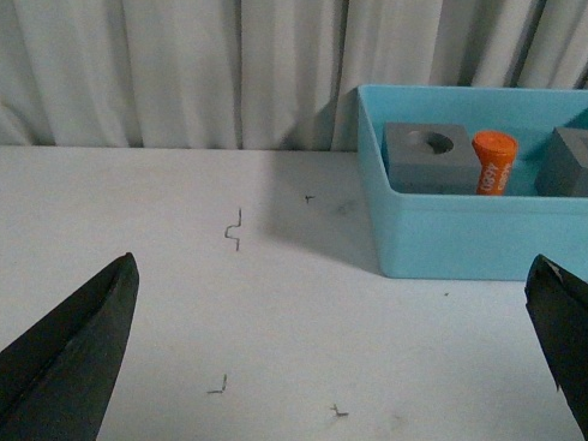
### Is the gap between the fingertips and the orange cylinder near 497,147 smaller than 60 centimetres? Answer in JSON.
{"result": true}

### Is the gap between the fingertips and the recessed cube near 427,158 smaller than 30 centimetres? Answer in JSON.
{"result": false}

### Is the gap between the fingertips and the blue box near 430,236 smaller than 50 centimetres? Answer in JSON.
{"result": true}

